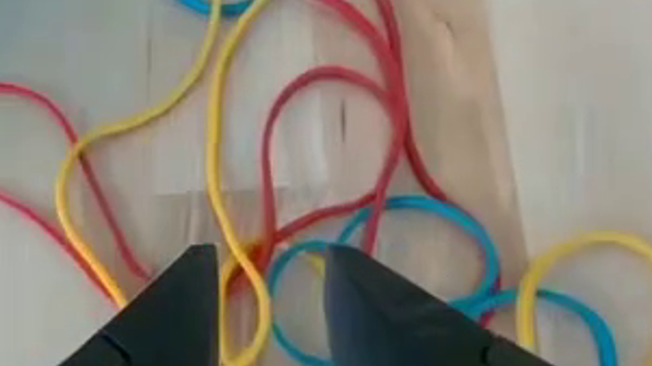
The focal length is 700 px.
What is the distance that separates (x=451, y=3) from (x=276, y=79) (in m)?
0.048

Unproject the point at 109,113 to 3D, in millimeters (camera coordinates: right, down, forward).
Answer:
(-54, -17, 167)

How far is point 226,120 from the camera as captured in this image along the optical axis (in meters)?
0.170

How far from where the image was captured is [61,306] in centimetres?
15.8

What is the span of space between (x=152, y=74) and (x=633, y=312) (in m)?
0.124

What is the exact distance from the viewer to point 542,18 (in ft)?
0.595

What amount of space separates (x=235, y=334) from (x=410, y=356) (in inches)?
3.62

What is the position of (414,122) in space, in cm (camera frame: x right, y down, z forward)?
(2.0, -1.5, 17.4)

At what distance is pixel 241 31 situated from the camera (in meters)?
0.172

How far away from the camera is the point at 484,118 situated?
0.575ft

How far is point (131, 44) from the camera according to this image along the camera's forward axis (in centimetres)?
17.1

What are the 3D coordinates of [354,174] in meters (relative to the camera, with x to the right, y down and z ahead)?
(0.006, -0.002, 0.170)

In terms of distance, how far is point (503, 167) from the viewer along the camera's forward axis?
17.3cm

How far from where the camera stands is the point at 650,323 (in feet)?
0.557

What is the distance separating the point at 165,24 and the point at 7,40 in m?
0.041

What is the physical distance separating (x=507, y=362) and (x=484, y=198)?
10.2 cm

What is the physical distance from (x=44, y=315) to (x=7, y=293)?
0.034ft

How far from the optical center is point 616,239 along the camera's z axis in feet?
0.563
